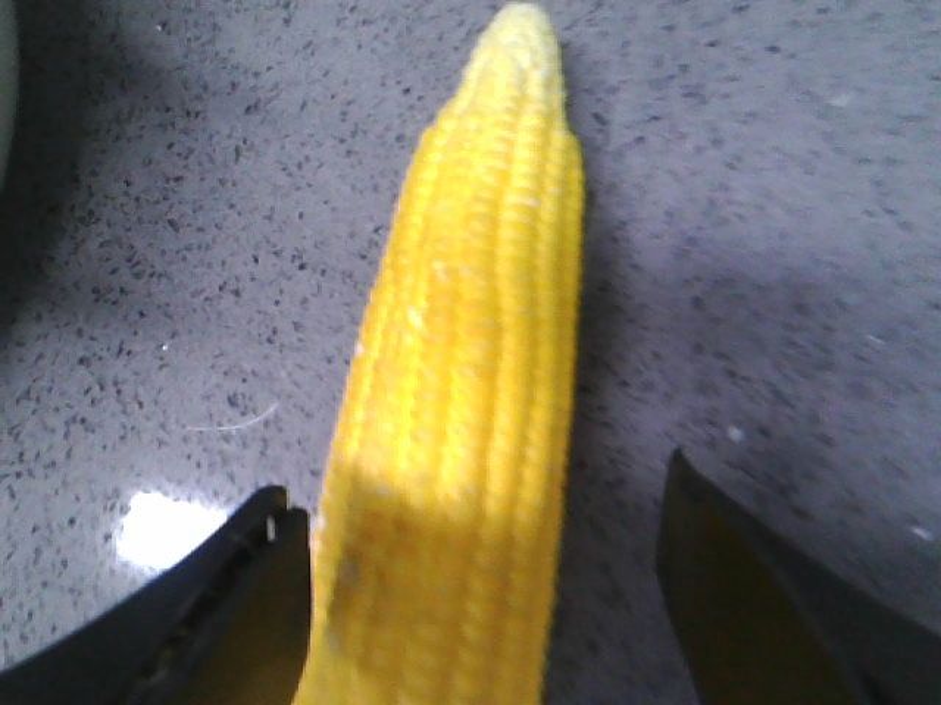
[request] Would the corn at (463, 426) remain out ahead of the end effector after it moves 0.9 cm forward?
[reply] Yes.
